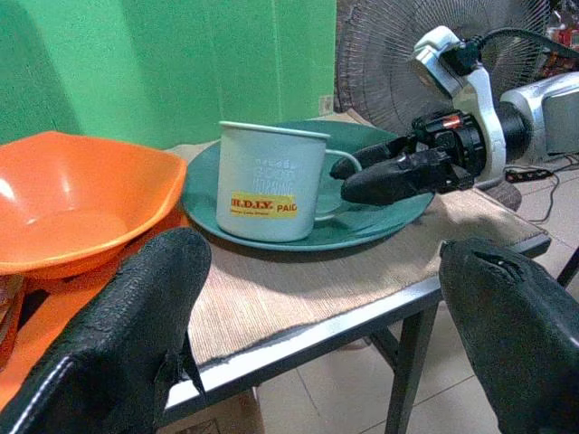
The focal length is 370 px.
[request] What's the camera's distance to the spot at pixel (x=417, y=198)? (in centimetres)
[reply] Roughly 29.4cm.
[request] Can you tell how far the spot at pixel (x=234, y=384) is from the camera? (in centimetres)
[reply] Roughly 21.1cm.
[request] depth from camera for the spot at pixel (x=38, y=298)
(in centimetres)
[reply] Roughly 25.3cm.
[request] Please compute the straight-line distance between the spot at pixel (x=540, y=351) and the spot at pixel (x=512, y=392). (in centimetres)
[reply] Roughly 1.2cm.
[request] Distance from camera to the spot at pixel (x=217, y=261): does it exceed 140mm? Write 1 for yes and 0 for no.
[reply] 1
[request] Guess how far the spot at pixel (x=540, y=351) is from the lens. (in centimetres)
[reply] Roughly 6.4cm.
